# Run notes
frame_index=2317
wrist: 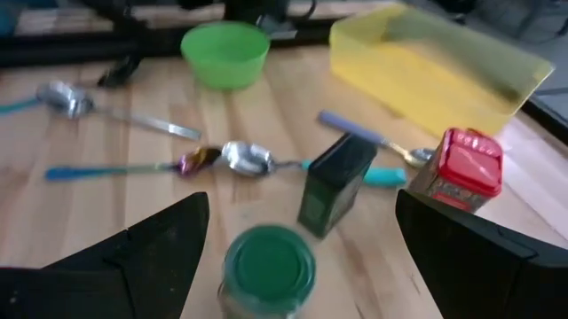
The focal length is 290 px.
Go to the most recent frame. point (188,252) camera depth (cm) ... 9
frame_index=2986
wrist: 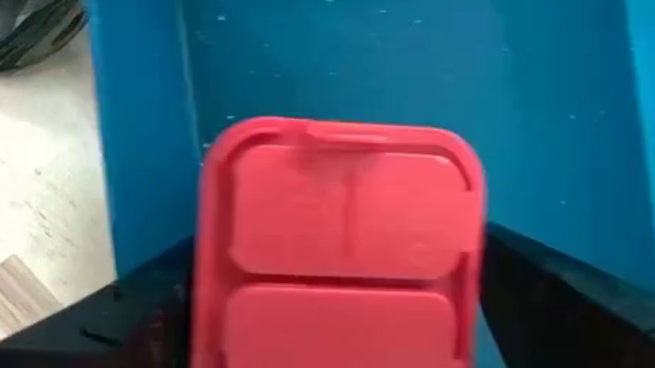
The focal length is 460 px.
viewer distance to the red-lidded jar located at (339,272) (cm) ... 7
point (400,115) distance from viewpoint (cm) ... 16
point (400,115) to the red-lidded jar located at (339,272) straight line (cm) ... 10
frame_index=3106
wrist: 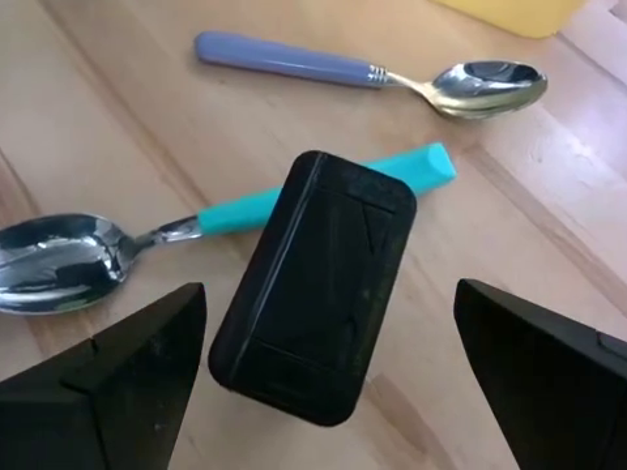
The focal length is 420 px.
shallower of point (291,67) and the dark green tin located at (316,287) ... dark green tin located at (316,287)
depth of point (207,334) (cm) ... 16
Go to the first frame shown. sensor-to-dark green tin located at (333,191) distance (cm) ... 21
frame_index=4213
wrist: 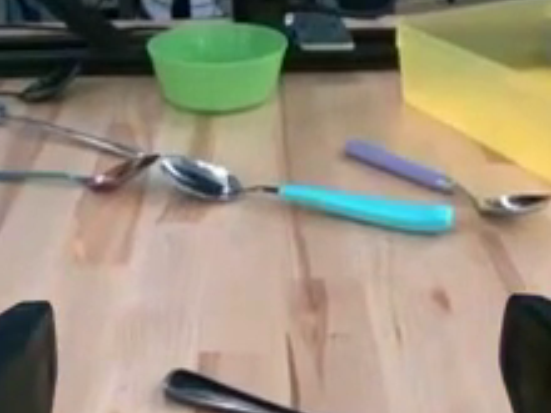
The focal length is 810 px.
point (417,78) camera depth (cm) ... 67
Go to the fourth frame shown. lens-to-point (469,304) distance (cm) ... 44
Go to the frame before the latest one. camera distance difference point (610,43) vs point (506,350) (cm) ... 15
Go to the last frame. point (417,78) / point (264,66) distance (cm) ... 12
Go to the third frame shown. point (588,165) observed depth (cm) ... 21
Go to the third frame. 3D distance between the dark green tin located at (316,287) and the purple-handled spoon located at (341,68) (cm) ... 14
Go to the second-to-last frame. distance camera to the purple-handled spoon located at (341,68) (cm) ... 21
